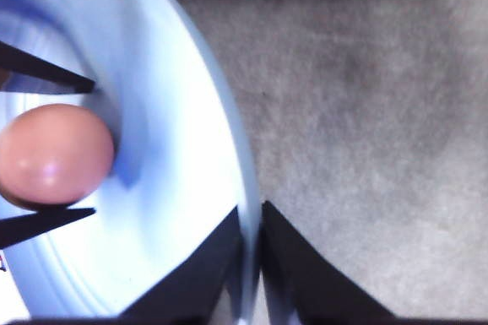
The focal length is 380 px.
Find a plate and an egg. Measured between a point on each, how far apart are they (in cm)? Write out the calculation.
Plate: pixel (70, 0), depth: about 15.9 cm
Egg: pixel (53, 155), depth: about 14.6 cm
Gap in the image plane: about 6.3 cm
Depth gap = 15.9 - 14.6 = 1.3 cm
Distance = sqrt(gap in the image plane^2 + depth gap^2) = sqrt(6.3^2 + 1.3^2) = 6.4 cm
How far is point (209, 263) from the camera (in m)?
0.083
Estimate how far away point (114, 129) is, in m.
0.178
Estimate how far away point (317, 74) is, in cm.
19.8
